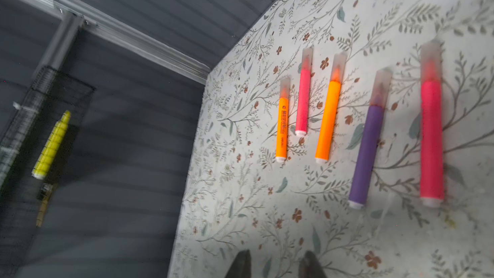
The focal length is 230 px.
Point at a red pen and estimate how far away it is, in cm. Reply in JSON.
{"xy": [432, 181], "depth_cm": 17.3}
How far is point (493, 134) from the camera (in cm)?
16.2
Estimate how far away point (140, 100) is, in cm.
67.7
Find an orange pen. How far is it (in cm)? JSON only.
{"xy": [322, 153], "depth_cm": 26.8}
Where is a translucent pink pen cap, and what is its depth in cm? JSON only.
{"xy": [383, 76], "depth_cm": 23.3}
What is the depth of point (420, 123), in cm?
20.4
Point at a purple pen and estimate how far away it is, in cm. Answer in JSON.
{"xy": [360, 184], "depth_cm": 22.0}
